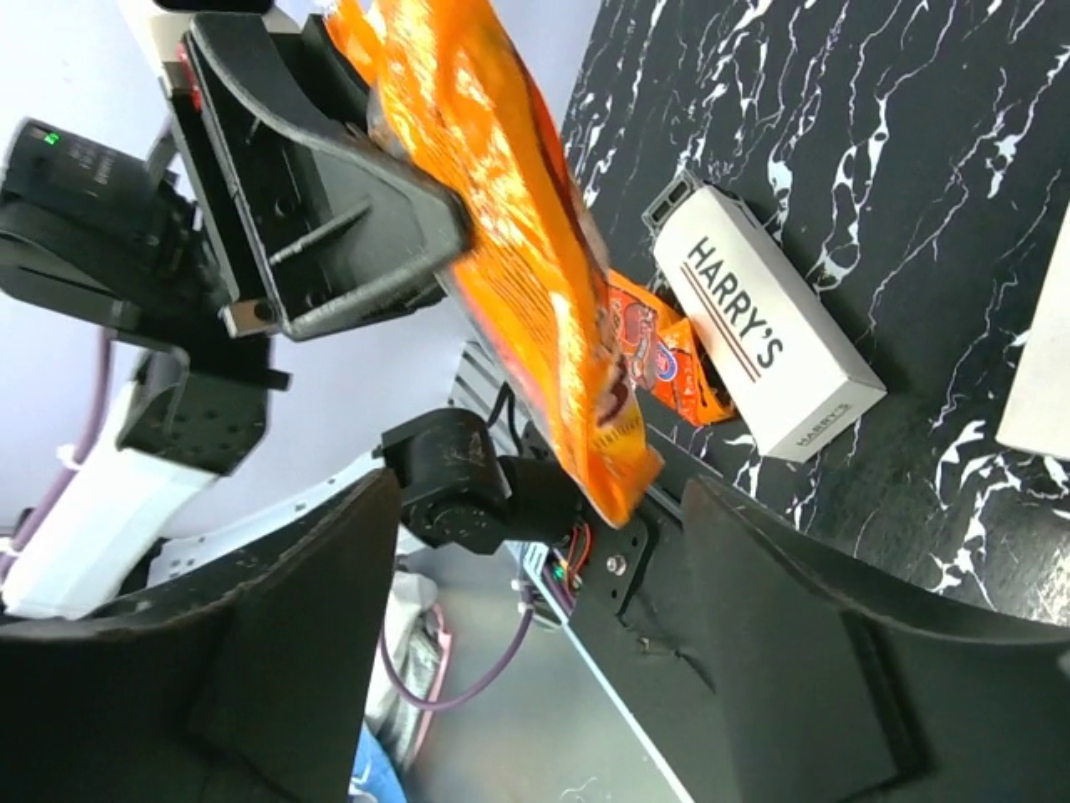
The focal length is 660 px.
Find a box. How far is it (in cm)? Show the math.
Position in the image: (796, 380)
Edge pixels: (706, 345), (798, 276)
Size in the image = √((798 - 706)² + (345 - 276)²) = 115 px
Physical size ≈ 5.9 cm
Depth = focal length · physical size / size in the image = 660 · 5.9 / 115 = 33.9 cm
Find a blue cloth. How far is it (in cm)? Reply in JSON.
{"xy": [373, 778], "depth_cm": 66.7}
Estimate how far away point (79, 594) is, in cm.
38.3
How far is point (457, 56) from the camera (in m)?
0.14
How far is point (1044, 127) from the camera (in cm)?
26.6
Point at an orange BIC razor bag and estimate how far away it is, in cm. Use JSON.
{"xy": [465, 112], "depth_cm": 14.4}
